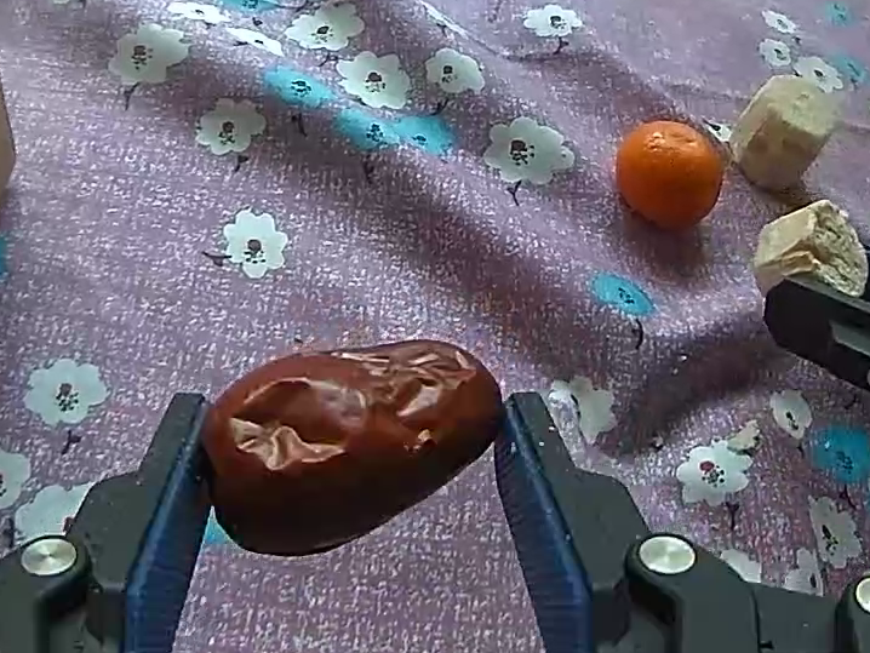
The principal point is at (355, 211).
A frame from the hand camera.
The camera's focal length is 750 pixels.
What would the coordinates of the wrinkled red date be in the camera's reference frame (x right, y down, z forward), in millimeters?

[-1, 30, 97]

